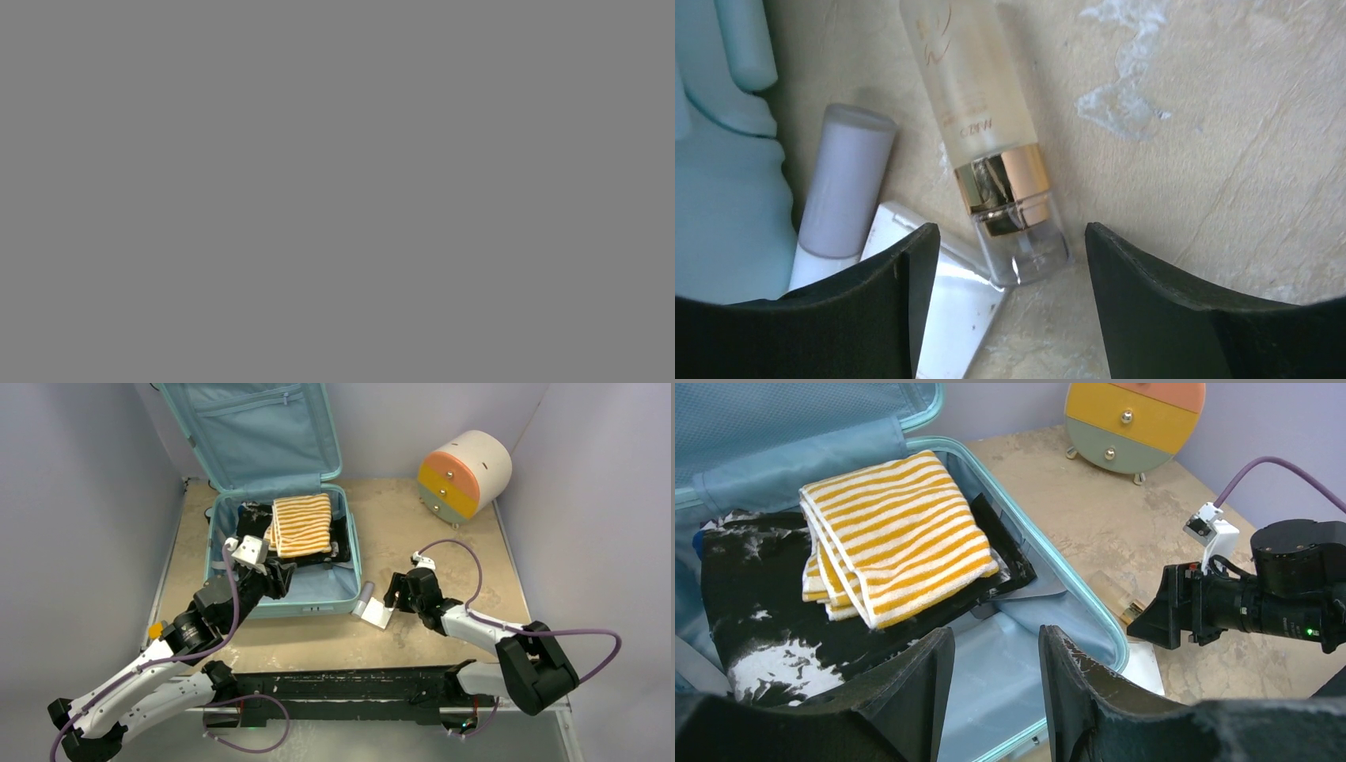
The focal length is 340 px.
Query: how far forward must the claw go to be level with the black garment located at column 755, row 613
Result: Looks like 4.7 inches.
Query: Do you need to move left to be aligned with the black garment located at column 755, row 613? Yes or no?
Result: yes
